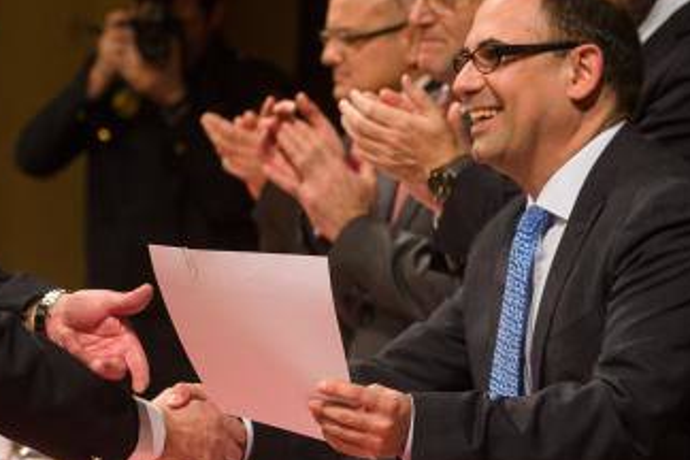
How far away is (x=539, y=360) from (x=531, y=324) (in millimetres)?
94

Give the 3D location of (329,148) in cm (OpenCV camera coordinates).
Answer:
(-2, -13, 725)

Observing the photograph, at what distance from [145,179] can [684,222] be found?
17.7 ft

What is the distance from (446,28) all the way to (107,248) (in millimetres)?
2987

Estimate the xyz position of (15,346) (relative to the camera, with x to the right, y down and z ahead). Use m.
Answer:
(-0.33, 0.12, 4.60)

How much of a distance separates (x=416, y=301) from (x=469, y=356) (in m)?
1.02

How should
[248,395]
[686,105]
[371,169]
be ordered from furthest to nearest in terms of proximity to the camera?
[371,169]
[686,105]
[248,395]

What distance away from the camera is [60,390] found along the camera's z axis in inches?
184

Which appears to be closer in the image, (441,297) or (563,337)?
(563,337)

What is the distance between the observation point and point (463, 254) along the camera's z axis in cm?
648

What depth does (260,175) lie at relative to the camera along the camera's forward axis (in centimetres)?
770

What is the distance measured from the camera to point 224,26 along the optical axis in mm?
15136

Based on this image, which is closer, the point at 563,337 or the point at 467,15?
the point at 563,337

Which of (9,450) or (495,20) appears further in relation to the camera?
(9,450)

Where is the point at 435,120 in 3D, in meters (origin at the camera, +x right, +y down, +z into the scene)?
(0.13, -0.16, 6.67)

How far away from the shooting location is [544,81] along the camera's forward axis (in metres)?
5.44

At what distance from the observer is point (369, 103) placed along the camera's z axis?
676cm

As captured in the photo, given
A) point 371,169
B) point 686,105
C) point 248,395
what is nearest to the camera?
point 248,395

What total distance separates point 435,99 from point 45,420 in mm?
2687

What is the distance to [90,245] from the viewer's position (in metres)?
10.7

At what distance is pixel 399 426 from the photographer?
4.83 meters

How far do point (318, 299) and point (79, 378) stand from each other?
0.27 meters

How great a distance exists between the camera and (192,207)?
1039cm
